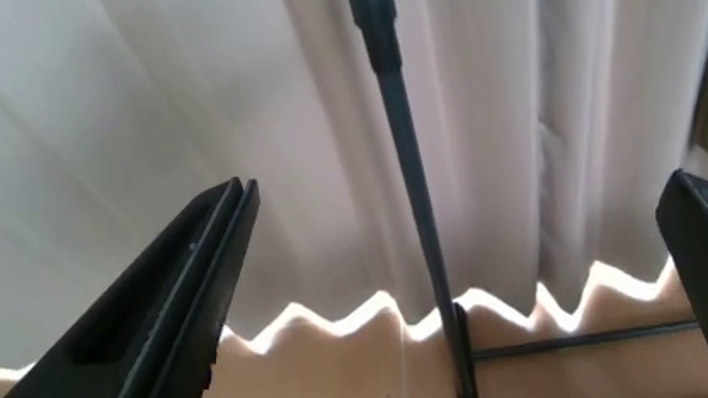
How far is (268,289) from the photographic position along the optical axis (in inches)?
44.69

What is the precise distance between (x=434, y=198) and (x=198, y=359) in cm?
83.0

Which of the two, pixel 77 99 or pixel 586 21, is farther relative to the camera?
pixel 77 99

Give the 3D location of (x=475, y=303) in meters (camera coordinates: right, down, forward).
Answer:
(0.263, 0.226, 1.185)

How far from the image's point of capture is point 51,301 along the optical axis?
114.2cm

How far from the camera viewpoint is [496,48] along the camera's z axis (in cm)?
68.0

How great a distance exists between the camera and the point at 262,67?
0.716 meters

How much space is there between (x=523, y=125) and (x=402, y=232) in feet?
0.932

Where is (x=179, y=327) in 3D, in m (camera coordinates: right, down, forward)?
(-0.033, 0.025, 0.111)

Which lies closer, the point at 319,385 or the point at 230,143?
the point at 230,143

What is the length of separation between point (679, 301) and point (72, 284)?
46.53 inches

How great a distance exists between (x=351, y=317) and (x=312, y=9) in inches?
30.64

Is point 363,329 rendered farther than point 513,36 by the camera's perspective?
Yes

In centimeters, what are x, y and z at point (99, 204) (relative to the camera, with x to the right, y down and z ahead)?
(-40.0, 1.0, 93.3)

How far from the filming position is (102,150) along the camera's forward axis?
33.21 inches

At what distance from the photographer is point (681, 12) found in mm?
622

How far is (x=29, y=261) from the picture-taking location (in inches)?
40.90

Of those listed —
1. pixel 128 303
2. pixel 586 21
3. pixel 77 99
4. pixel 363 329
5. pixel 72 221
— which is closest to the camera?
pixel 128 303

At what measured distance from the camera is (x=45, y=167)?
868 mm

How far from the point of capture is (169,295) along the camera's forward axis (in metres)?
0.112

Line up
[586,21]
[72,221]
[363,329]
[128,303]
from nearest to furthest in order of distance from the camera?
[128,303] → [586,21] → [72,221] → [363,329]

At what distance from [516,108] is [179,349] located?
2.290 feet

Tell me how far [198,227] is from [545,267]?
998 mm
